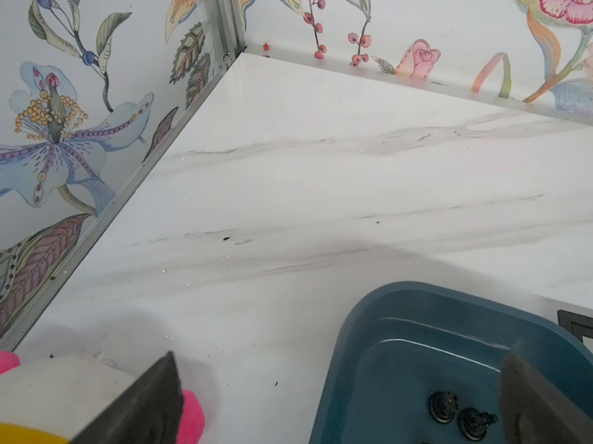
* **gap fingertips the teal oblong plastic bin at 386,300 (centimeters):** 14.2
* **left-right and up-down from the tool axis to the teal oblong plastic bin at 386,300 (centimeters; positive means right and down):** (3.2, 8.3)
